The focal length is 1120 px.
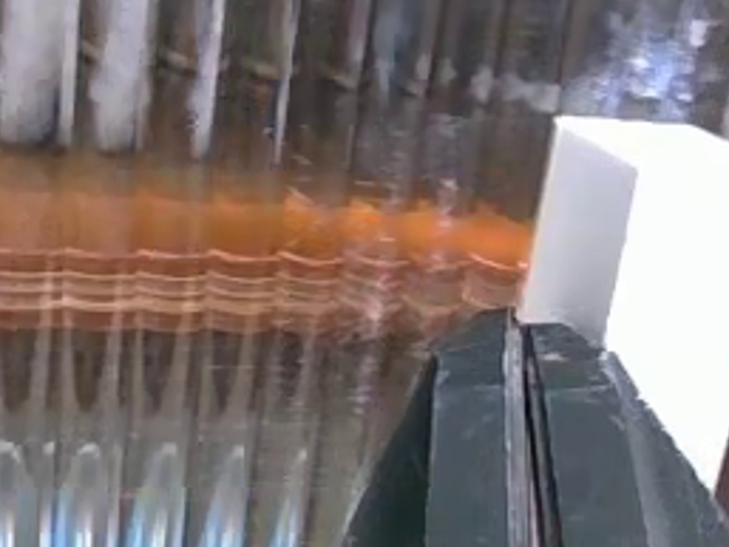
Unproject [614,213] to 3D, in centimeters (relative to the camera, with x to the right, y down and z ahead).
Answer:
(2.5, -0.6, 11.0)

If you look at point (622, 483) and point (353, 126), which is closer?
point (622, 483)

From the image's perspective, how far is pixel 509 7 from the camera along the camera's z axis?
0.162 metres

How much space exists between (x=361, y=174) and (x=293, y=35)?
23 millimetres

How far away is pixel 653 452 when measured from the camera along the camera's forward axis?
0.084m

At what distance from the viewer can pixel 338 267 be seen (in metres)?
0.170

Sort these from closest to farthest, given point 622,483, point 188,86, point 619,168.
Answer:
1. point 622,483
2. point 619,168
3. point 188,86

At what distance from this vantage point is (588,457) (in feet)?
0.268

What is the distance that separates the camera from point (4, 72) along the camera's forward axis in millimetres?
147

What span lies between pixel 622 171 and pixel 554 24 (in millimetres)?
61

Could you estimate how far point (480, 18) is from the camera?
0.530 ft

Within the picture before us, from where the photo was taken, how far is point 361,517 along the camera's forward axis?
83 mm

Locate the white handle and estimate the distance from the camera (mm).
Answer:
(662, 276), 111 mm

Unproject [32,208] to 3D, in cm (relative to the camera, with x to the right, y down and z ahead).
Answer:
(-4.6, -0.9, 15.3)

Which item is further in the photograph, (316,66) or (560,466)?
(316,66)

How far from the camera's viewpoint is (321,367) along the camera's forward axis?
17.6cm

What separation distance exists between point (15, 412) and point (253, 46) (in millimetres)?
64
